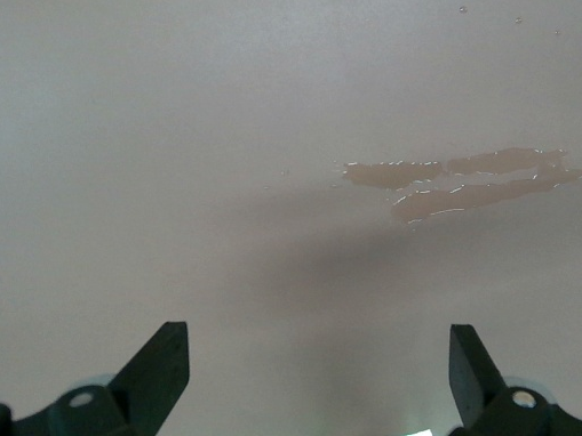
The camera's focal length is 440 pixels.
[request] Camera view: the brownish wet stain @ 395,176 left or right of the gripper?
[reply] right
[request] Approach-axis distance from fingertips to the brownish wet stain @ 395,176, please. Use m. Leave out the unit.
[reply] 0.405
